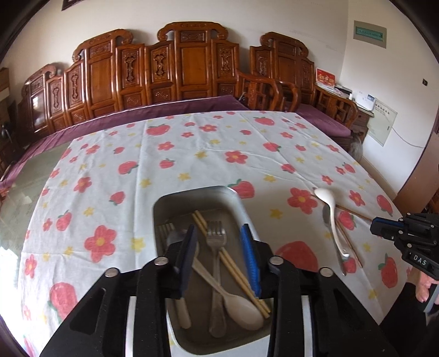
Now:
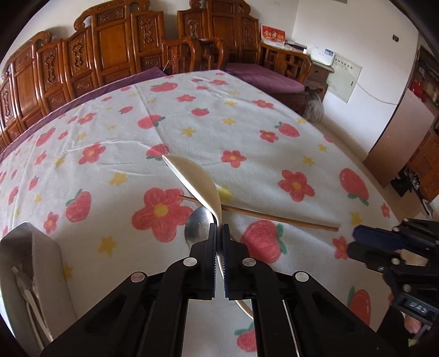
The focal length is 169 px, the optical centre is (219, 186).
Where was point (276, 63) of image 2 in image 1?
[328, 107]
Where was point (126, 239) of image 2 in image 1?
[287, 211]
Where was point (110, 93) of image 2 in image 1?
[218, 113]
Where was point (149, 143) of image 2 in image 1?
[280, 161]
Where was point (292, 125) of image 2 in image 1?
[350, 165]
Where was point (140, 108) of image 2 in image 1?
[258, 134]
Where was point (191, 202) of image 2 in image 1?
[314, 197]
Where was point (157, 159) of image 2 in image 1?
[289, 172]
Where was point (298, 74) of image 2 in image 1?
[346, 119]
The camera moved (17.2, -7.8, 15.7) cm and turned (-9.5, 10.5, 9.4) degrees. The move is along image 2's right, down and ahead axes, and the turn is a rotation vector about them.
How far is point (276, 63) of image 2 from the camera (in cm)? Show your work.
Same point in image 1: (328, 107)
Lens distortion: too large to triangulate
Estimated depth ≈ 100.2 cm
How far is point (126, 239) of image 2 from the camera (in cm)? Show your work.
Same point in image 1: (287, 211)
Lens distortion: too large to triangulate
Estimated depth ≈ 15.5 cm
